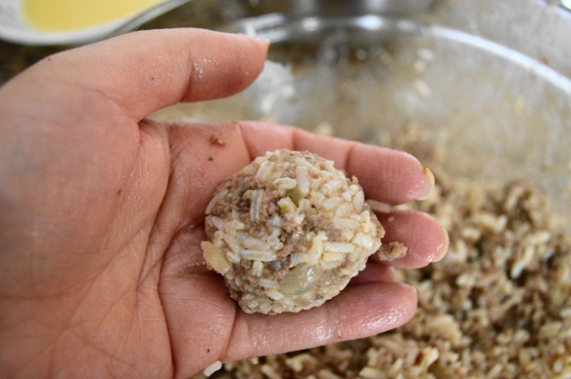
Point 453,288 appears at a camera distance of 23.5 centimetres.
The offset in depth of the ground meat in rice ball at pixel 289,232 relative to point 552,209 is -8.4 centimetres.
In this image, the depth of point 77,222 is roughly 15.7 centimetres.
